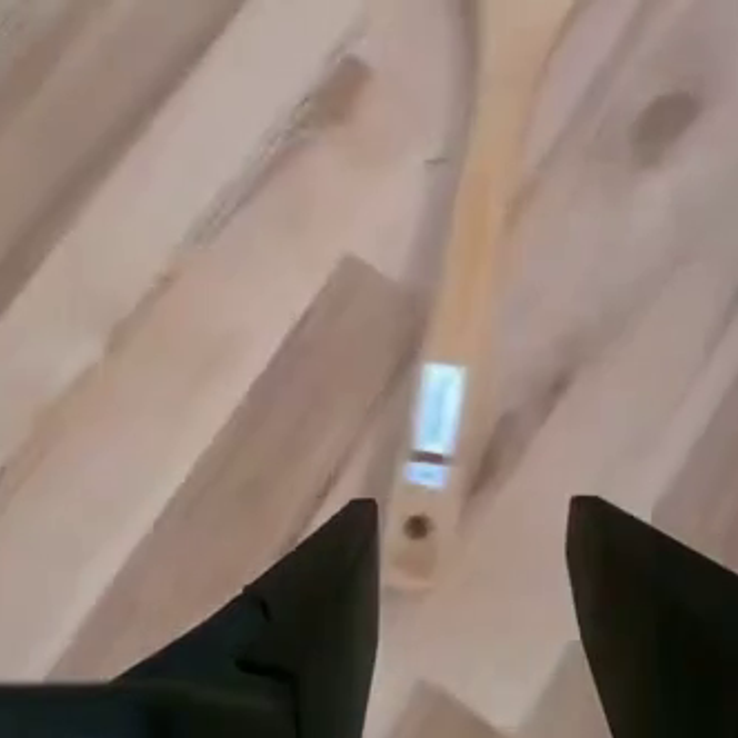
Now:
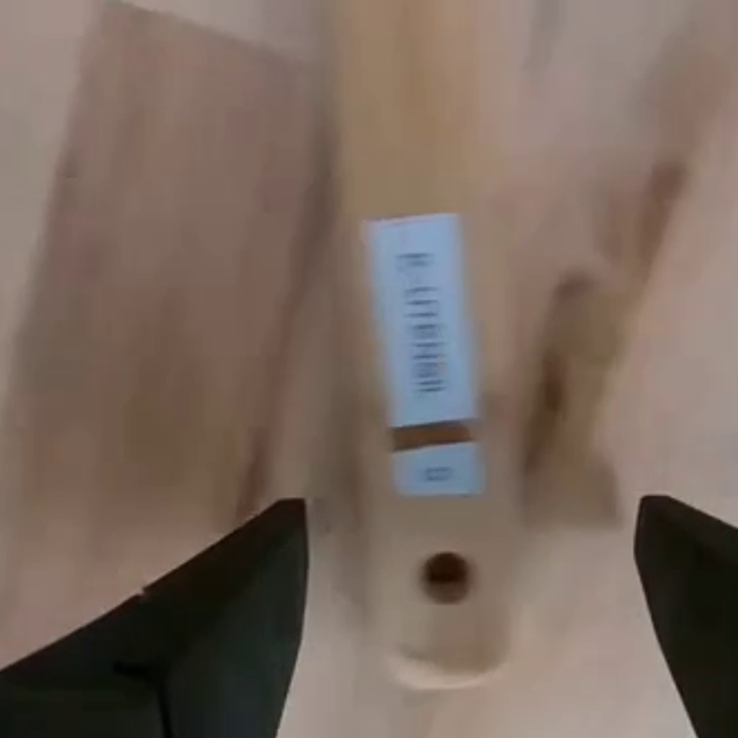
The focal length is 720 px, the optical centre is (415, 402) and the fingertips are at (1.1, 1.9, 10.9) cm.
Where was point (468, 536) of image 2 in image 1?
[433, 508]
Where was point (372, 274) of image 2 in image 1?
[424, 383]
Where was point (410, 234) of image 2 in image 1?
[444, 372]
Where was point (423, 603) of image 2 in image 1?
[404, 539]
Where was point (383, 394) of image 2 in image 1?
[412, 434]
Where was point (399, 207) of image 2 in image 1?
[444, 359]
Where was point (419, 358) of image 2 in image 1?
[432, 423]
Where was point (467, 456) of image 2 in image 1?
[442, 471]
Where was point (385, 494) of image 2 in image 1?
[400, 480]
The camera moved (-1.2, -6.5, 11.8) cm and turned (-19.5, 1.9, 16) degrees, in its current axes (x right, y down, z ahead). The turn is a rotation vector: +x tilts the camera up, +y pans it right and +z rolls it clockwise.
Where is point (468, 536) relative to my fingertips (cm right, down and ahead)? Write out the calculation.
Same point in image 1: (433, 508)
Lens distortion: small
Without the rotation = (433, 508) rotated by (19.5, -1.9, -16) degrees = (403, 258)
Parallax in y = 258 - 536 = -278 px
Pixels from centre = 258 - 402 = -144 px
Depth = (focal length * move down - pixels from centre * move ahead) / parallax = (720 * (-6.5) - (-144) * 11.8) / (-278) = (-4680 - (-1699.2)) / (-278) = -2980.8 / (-278) = 10.7 cm
Right of the camera = (x - centre x) * depth / focal length = (468 - 415) * 10.7 / 720 = 0.8 cm
Down from the camera = (y - centre y) * depth / focal length = (536 - 402) * 10.7 / 720 = 2.0 cm
From the fingertips = (right, down, depth) - fingertips = (0.8, 2.0, 10.7) - (1.1, 1.9, 10.9) = (-0.3, 0.1, -0.2) cm
Between the fingers? yes
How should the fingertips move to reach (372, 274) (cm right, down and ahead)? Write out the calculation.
Same point in image 1: (424, 383)
Lens distortion: small
Without the rotation = (424, 383) rotated by (19.5, -1.9, -16) degrees = (358, 130)
Parallax in y = 130 - 274 = -144 px
Pixels from centre = 130 - 402 = -272 px
Depth = (focal length * move down - pixels from centre * move ahead) / parallax = (720 * (-6.5) - (-272) * 11.8) / (-144) = (-4680 - (-3209.6)) / (-144) = -1470.4 / (-144) = 10.2 cm
Right of the camera = (x - centre x) * depth / focal length = (372 - 415) * 10.2 / 720 = -0.6 cm
Down from the camera = (y - centre y) * depth / focal length = (274 - 402) * 10.2 / 720 = -1.8 cm
From the fingertips = (right, down, depth) - fingertips = (-0.6, -1.8, 10.2) - (1.1, 1.9, 10.9) = (-1.7, -3.7, -0.7) cm
Between the fingers? no
